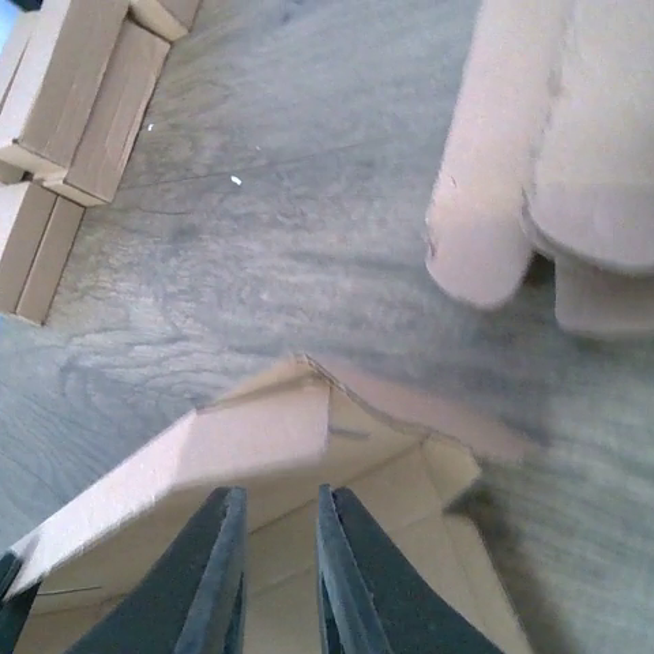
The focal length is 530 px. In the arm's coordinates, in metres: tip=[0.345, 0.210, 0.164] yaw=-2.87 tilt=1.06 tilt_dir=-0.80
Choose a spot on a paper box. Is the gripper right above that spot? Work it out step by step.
Paper box: pixel (309, 423)
Where the gripper would land: (545, 547)
Offset right in the image ≈ -0.014 m
Offset up in the image ≈ 0.025 m
Image right, in the arm's axes = (cos(yaw), sin(yaw)) = (cos(-2.87), sin(-2.87)) = (-0.963, -0.268)
Image up, in the arm's axes = (-sin(yaw), cos(yaw)) = (0.268, -0.963)
Move = offset right × image right + offset up × image up = -0.014 × (-0.963, -0.268) + 0.025 × (0.268, -0.963) = (0.020, -0.020) m
Target = tip + move = (0.345, 0.210) + (0.020, -0.020) = (0.365, 0.190) m
Distance to move = √(0.020² + (-0.020)²) = 0.028 m
Lined up (within 0.02 m)? 0.028 ≥ 0.02, so no
